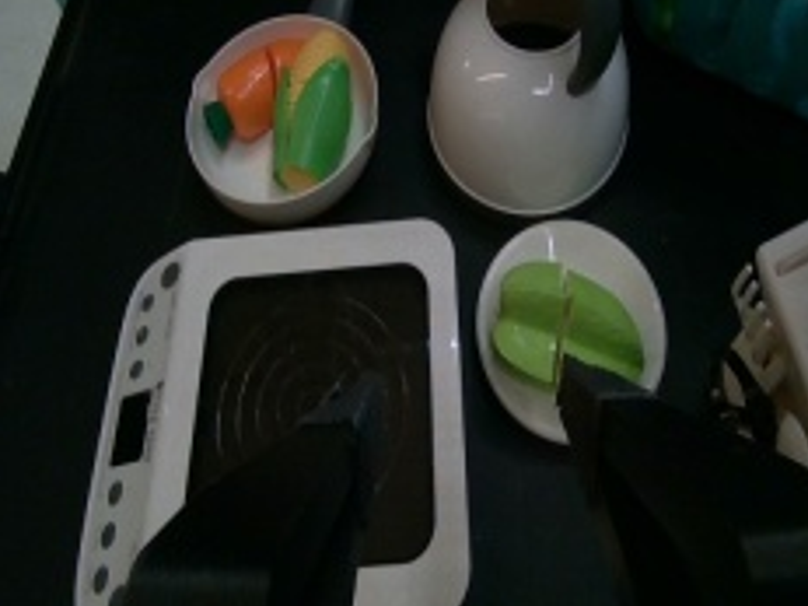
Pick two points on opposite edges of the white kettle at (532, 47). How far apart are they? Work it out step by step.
True span ≈ 9.7 cm
Opposite edges: (438, 47), (620, 47)
Span in the image = 620 − 438 = 182 px
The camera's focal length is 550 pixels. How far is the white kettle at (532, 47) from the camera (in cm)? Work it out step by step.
Depth = focal length × true span ÷ span in the image = 550 × 9.7 ÷ 182 = 29.3 cm
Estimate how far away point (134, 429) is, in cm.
25.9
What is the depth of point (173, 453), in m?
0.247
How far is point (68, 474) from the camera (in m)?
0.270
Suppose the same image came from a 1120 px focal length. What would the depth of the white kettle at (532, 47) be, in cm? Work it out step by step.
Depth = focal length × true span ÷ span in the image = 1120 × 9.7 ÷ 182 = 59.7 cm
